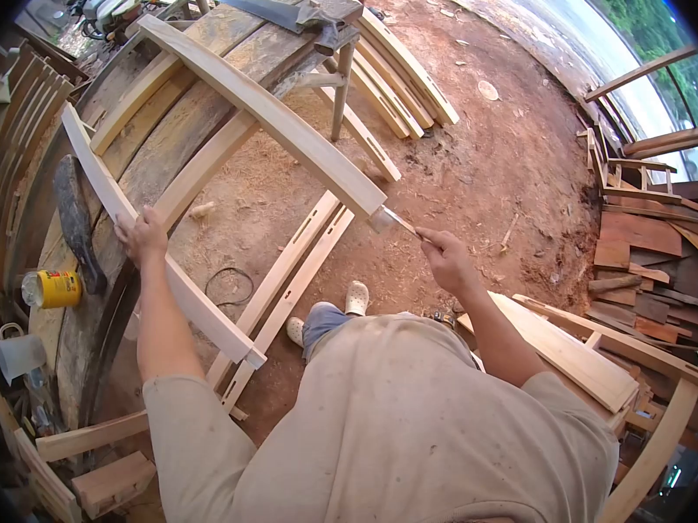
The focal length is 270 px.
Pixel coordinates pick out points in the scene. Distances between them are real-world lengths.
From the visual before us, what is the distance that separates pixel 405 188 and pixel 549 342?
3.402 ft

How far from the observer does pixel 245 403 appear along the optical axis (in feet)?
4.016

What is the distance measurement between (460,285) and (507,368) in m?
0.180

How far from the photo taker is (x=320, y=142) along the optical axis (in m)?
0.437

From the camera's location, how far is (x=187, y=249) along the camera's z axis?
1.240 m

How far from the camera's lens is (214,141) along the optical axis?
452 mm

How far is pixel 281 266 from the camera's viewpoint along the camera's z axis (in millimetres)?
1240

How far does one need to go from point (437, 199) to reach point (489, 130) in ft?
2.189

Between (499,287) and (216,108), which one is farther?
(499,287)

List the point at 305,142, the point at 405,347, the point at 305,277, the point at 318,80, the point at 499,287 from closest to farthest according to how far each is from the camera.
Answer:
the point at 405,347 < the point at 305,142 < the point at 318,80 < the point at 305,277 < the point at 499,287

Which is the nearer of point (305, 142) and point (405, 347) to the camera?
point (405, 347)

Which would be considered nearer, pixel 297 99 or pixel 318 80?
pixel 318 80

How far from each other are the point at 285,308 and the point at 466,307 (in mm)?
978

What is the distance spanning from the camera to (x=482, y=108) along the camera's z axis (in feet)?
4.618

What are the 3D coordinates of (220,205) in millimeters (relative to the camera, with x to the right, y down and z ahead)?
(-664, -292, 1260)

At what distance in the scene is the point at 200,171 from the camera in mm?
451

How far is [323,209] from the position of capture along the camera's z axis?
127.1cm

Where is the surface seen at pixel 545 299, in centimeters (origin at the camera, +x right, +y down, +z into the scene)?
(136.1, 25.6, 147.5)

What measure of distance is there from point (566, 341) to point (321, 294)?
1200 millimetres

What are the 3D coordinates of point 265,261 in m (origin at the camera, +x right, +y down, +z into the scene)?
(-0.419, 0.000, 1.301)

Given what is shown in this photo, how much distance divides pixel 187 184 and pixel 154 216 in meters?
0.091

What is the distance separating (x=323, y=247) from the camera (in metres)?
1.277

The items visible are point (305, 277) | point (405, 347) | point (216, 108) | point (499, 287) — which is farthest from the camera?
point (499, 287)
